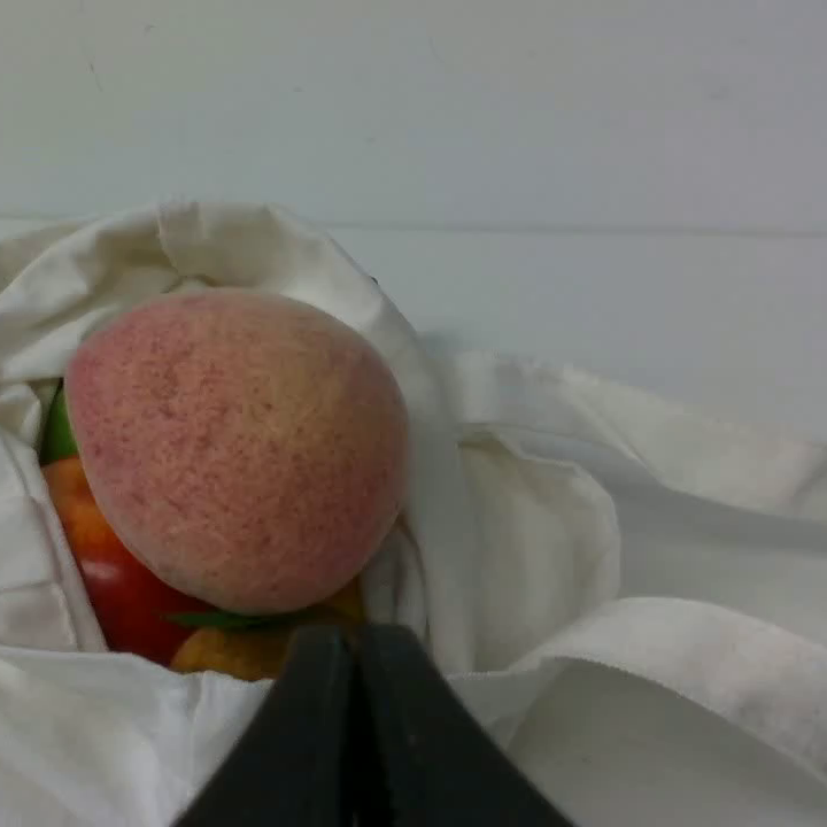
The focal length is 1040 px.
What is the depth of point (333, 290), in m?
0.318
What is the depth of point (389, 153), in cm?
57.7
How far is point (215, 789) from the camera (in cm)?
8.2
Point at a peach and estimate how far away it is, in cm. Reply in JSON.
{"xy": [236, 448], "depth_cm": 22.2}
